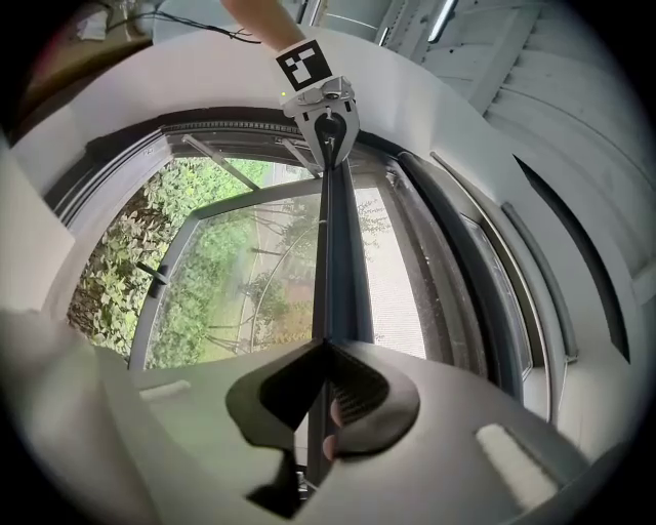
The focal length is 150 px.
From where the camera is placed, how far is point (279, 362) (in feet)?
0.234

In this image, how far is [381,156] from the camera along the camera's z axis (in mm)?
390

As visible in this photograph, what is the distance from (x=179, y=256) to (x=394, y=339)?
0.710m

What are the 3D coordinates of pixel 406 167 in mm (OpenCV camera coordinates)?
(219, -260, 358)

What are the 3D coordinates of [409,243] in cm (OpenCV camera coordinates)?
(17.6, -4.2, 30.4)

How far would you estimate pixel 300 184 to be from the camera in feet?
1.571

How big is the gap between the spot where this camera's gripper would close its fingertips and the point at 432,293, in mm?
227

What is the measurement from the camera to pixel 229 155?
1.301 feet

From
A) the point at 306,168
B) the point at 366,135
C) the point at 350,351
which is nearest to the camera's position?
the point at 350,351

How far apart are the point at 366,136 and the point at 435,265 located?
1.266 feet

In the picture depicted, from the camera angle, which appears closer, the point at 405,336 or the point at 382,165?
the point at 405,336

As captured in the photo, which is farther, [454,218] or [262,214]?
[262,214]

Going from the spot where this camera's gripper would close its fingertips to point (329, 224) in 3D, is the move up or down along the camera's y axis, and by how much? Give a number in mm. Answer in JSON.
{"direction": "up", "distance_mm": 92}

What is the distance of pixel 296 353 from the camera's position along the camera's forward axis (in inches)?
3.24

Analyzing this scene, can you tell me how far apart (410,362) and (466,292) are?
0.637 ft

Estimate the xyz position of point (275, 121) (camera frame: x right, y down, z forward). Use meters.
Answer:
(-0.130, -0.369, 0.314)

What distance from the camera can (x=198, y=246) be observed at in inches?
18.54

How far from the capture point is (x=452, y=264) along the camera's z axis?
0.684 ft

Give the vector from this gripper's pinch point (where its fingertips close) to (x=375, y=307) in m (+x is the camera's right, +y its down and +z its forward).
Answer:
(0.098, 0.026, 0.165)

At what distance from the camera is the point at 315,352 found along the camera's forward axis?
9.3 centimetres

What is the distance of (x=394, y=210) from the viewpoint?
1.204 feet

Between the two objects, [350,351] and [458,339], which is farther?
[458,339]

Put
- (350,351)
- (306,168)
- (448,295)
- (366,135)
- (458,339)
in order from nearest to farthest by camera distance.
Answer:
(350,351) < (458,339) < (448,295) < (366,135) < (306,168)

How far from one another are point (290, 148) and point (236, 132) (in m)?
0.162

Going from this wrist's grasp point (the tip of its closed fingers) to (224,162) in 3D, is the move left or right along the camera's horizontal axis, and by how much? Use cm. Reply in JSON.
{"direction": "left", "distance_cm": 32.0}

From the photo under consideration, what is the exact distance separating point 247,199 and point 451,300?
0.639 m

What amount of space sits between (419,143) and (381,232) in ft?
1.086
